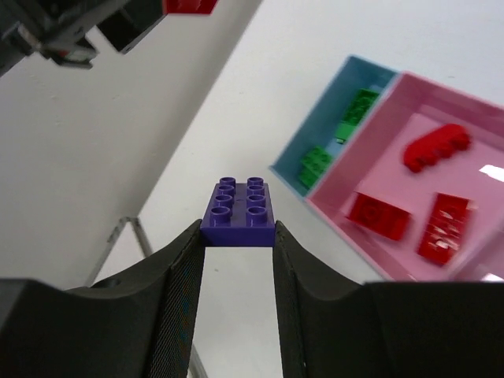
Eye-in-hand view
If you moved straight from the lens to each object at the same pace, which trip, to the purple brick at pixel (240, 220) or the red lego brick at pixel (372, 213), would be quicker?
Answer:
the purple brick
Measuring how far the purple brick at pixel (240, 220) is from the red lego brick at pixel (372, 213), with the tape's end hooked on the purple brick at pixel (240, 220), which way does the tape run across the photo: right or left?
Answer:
right
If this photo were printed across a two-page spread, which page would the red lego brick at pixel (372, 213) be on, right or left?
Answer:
right
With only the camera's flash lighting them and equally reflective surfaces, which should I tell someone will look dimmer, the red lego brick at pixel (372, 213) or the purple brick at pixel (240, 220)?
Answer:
the red lego brick
